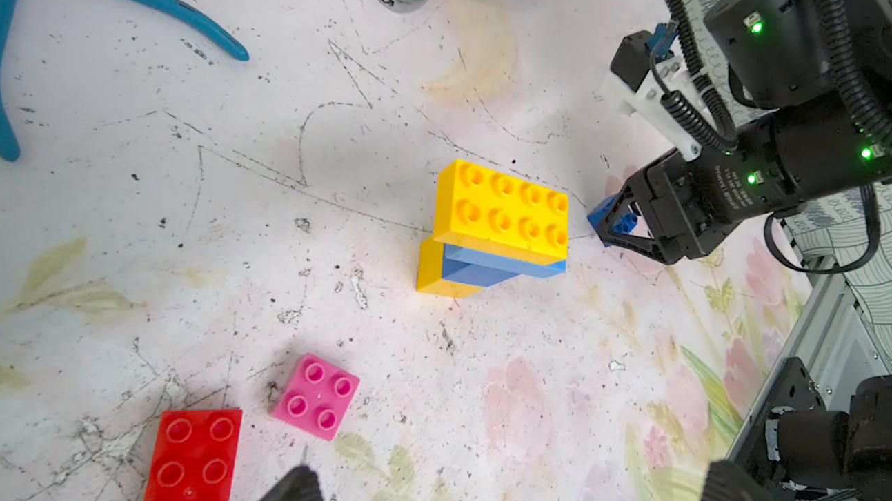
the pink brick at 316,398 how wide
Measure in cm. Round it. 3 cm.
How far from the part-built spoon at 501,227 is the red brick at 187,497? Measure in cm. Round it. 17 cm.
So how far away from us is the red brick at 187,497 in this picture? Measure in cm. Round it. 20 cm.
